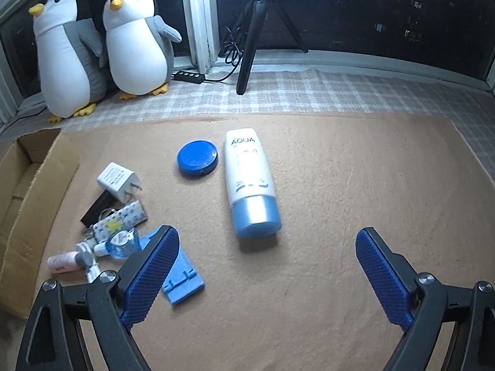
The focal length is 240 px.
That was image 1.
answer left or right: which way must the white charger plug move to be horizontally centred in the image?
right
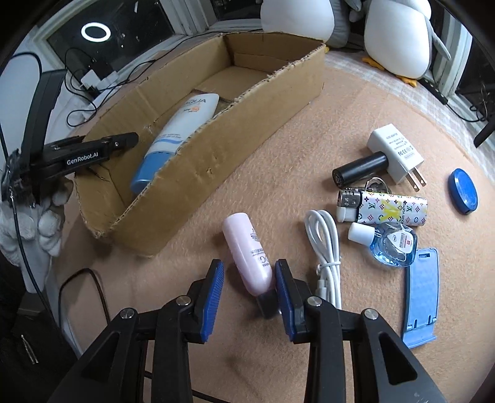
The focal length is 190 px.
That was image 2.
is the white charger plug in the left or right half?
right
